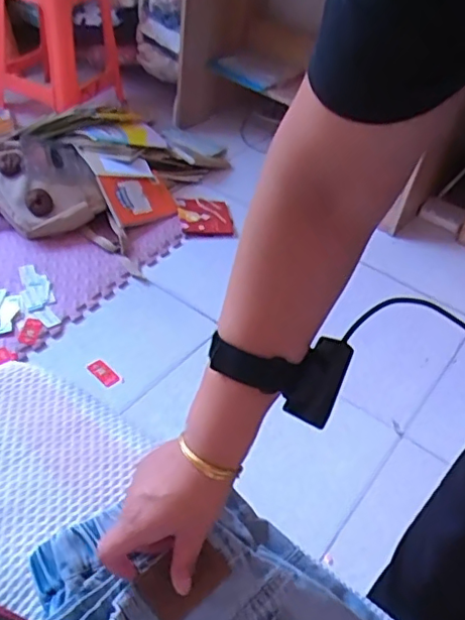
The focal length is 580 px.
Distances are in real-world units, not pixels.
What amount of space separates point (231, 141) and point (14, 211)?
3.179 ft

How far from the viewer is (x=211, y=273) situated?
170.5 cm

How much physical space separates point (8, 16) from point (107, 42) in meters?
0.375

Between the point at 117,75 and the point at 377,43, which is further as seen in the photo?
the point at 117,75

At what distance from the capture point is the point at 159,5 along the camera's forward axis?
2.166m

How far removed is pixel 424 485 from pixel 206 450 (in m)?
0.953

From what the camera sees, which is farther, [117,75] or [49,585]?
[117,75]

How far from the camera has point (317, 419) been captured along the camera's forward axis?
17.72 inches

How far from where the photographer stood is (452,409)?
1410 millimetres

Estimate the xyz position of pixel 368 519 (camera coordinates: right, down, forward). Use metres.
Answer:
(0.278, 0.428, 1.167)

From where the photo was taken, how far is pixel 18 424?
0.650m

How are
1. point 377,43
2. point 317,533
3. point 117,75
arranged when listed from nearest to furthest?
point 377,43 < point 317,533 < point 117,75

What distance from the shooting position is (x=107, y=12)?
2.337m

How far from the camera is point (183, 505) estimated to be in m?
0.437

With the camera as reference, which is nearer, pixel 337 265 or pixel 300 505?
pixel 337 265

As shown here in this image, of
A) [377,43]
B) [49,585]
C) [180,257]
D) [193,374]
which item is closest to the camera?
[377,43]

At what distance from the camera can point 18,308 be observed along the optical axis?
1.485 metres

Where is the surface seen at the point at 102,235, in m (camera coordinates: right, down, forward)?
(-0.390, -0.223, 1.730)

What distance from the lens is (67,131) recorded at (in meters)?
1.956

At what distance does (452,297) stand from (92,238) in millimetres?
1200

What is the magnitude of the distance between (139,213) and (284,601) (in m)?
1.486

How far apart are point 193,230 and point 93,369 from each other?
65.6cm

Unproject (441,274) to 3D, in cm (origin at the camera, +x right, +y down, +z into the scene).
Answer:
(70.3, -11.7, 197.8)
